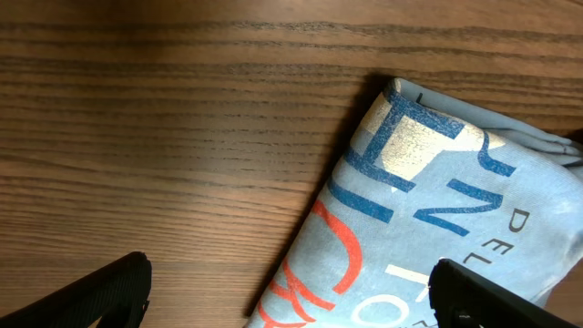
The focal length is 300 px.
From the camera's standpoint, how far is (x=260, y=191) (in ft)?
0.560

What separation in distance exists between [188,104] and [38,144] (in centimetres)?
7.1

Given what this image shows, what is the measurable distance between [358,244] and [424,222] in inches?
1.40

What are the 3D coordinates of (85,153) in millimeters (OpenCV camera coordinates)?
(-100, -5, 141)

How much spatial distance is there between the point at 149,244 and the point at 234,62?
0.123 meters

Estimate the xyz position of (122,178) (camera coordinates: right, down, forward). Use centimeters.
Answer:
(-8.8, 0.7, 15.2)

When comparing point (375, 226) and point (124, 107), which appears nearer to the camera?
point (124, 107)

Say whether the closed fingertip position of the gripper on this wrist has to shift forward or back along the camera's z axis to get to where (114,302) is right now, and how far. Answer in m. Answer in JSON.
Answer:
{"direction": "back", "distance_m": 0.018}

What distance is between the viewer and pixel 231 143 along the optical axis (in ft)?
0.494

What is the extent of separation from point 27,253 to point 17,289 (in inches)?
1.37

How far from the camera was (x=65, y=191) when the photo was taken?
15.1cm

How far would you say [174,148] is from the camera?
147mm

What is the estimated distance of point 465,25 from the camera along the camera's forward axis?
0.447 ft

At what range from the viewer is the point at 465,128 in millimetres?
125

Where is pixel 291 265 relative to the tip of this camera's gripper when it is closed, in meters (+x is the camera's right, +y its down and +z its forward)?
(0.000, 0.029, 0.088)

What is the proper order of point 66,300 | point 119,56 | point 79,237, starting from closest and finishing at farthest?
point 66,300, point 119,56, point 79,237

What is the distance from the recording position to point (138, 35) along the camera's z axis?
0.385 ft

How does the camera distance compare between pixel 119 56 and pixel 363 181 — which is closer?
pixel 119 56

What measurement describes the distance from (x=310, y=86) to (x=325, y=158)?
0.043 meters

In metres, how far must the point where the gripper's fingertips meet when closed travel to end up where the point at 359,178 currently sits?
0.064

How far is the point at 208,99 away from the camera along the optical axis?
0.136m

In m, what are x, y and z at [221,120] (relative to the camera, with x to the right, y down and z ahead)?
(-0.034, -0.021, 0.143)

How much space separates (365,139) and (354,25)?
0.050 metres

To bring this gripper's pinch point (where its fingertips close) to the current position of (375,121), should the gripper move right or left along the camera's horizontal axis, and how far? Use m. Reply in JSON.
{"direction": "right", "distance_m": 0.038}

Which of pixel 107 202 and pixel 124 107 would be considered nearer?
pixel 124 107

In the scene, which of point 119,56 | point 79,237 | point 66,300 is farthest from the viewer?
point 79,237

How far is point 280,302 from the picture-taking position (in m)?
0.192
